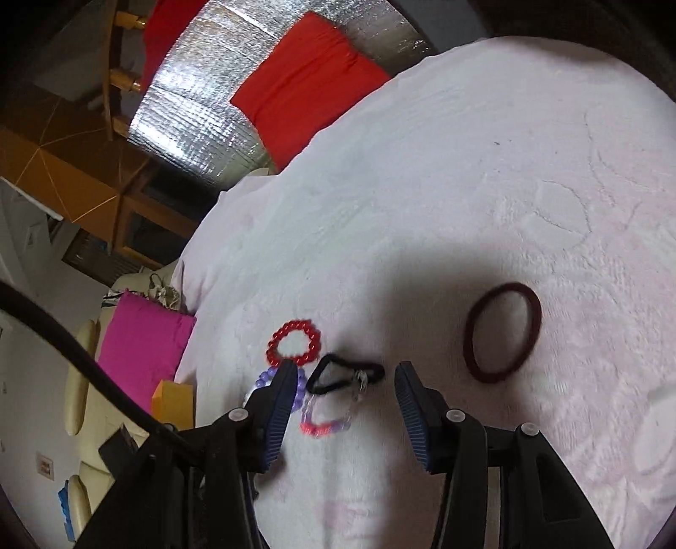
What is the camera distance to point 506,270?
5.15 inches

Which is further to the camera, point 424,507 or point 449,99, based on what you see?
point 449,99

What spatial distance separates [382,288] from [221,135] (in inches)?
37.98

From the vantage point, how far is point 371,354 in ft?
0.577

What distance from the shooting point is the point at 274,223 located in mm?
416

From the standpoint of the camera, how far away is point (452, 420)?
73 mm

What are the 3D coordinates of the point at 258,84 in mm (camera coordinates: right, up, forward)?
(-255, 651, 566)

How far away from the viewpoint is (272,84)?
0.551m

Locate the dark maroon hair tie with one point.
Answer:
(503, 332)

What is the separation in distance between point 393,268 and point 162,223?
1040 mm

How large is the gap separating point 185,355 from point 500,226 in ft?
2.280

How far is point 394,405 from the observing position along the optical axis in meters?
0.148

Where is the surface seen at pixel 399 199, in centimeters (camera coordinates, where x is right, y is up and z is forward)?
(5.1, 8.7, 21.6)

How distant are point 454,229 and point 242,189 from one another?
1.915 feet

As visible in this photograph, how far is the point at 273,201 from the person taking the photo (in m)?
0.488

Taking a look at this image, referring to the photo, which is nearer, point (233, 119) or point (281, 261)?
point (281, 261)

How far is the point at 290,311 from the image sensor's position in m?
0.265

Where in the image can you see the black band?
(344, 374)

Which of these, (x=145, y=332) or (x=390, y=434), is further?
(x=145, y=332)
